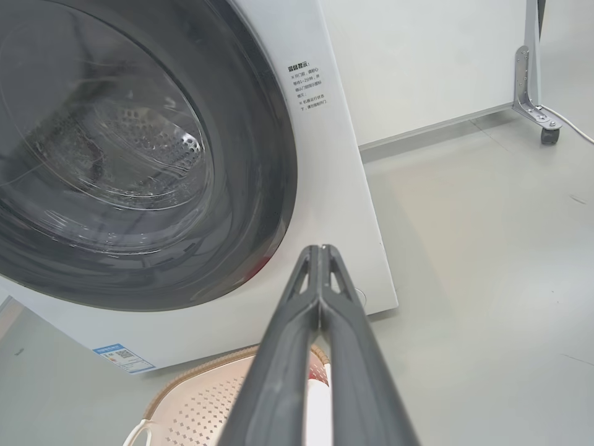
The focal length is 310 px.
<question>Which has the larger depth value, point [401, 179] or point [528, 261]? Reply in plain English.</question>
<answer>Between point [401, 179] and point [528, 261], the more distant from the lens is point [401, 179].</answer>
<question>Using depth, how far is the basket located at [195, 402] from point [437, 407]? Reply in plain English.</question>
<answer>In the real scene, the basket located at [195, 402] and point [437, 407] are separated by 40 cm, point to point.</answer>
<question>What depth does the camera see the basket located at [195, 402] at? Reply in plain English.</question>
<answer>Seen from the camera, the basket located at [195, 402] lies at a depth of 51 cm.</answer>
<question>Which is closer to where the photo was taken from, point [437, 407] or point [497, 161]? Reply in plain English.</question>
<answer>Measured from the camera, the closer of point [437, 407] and point [497, 161] is point [437, 407].</answer>
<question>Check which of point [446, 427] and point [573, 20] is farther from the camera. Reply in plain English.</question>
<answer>Comparing how far point [446, 427] and point [573, 20] are from the camera, the farther is point [573, 20].</answer>
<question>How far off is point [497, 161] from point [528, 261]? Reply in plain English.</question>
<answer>A string stretched from point [528, 261] to point [497, 161] would measure 41 cm.</answer>
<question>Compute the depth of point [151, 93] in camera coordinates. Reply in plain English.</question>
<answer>Point [151, 93] lies at roughly 39 cm from the camera.</answer>
